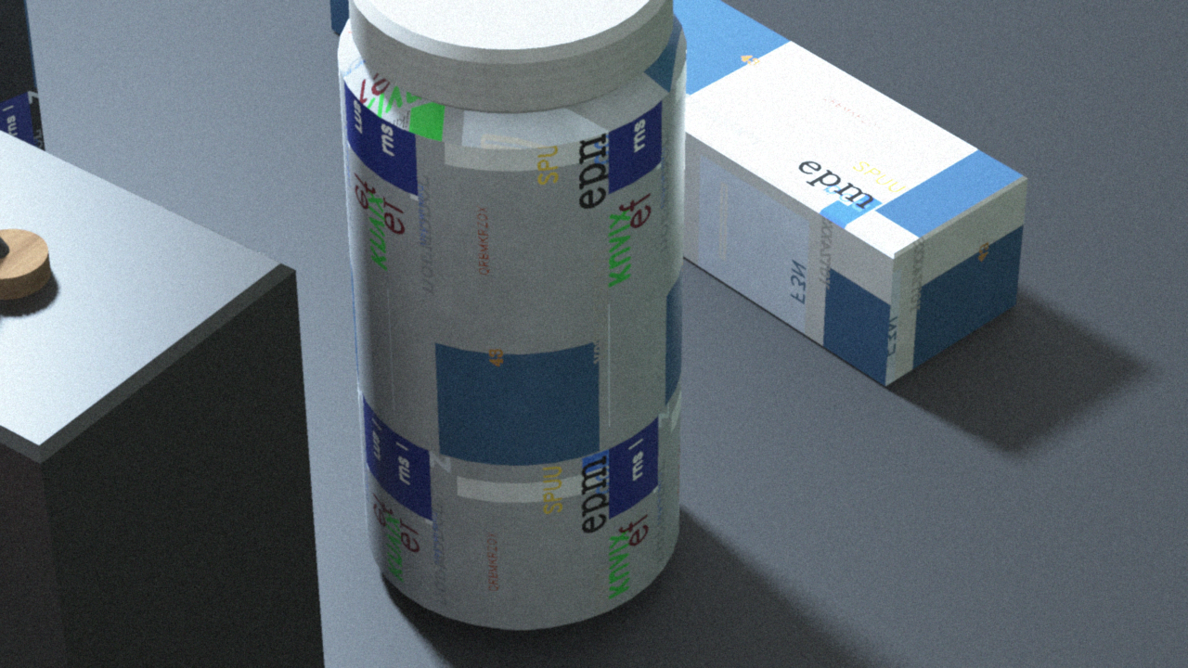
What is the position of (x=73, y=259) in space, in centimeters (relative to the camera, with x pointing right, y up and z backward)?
(-9.9, 1.4, -65.8)

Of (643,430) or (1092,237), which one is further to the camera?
(1092,237)

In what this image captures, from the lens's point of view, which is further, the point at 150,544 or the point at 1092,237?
the point at 1092,237

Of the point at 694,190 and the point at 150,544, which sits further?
the point at 694,190

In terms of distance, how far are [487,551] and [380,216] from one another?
0.274ft

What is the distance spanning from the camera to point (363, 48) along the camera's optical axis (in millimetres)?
677

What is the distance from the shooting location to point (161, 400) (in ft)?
2.092

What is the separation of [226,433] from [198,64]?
0.284 m

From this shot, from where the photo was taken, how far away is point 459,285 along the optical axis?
0.689 m

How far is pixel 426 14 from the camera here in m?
0.667

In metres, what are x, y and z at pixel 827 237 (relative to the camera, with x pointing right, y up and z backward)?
(0.055, 0.023, -0.810)

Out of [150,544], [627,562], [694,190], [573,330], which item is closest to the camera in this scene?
[150,544]

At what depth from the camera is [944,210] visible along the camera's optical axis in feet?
2.650

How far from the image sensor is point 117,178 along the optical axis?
0.886 m

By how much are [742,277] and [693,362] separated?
29 millimetres

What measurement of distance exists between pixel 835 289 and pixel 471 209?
0.162 meters

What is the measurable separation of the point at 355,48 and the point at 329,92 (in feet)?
0.752

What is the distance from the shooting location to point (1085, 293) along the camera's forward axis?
84.7cm

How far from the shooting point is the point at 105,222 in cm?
66.7

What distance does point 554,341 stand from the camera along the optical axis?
69.8 centimetres

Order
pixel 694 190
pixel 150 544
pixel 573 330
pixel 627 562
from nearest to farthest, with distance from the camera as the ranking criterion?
1. pixel 150 544
2. pixel 573 330
3. pixel 627 562
4. pixel 694 190

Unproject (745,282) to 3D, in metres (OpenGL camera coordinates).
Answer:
(0.037, 0.013, -0.843)

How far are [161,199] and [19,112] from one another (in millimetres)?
132
